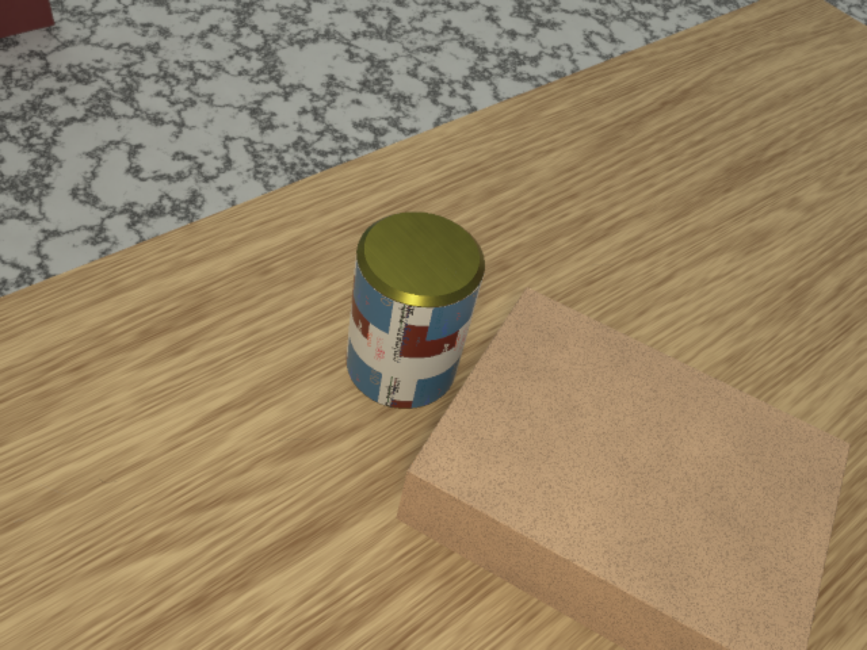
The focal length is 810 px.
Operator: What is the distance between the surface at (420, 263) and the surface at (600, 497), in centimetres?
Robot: 16.1 centimeters
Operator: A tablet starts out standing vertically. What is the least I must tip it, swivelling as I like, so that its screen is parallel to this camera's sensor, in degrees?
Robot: 50 deg
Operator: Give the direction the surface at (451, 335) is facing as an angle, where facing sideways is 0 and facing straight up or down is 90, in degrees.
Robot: 0 deg
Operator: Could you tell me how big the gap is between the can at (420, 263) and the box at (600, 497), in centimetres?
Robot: 1.5 centimeters
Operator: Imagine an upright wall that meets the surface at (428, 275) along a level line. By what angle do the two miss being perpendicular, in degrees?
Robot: 0 deg
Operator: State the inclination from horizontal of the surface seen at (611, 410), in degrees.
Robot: 0 deg
